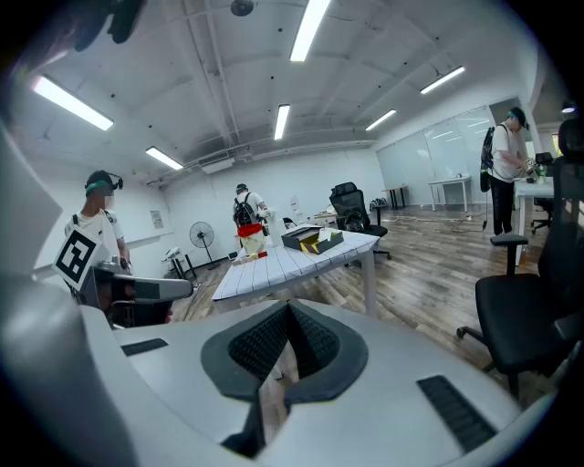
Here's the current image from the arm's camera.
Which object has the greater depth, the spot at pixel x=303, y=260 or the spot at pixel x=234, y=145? the spot at pixel x=234, y=145
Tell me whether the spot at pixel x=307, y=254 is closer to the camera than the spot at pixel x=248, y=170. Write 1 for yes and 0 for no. 1
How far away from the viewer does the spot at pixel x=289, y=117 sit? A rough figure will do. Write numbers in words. three hundred thirty-four centimetres
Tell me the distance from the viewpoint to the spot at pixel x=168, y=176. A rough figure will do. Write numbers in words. three hundred twelve centimetres
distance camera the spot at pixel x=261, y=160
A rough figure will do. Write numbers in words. four hundred twenty-eight centimetres
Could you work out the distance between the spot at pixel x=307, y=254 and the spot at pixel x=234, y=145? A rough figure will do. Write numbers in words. four hundred thirty-six centimetres
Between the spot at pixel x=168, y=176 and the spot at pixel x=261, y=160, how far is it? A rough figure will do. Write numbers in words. two hundred ninety-six centimetres
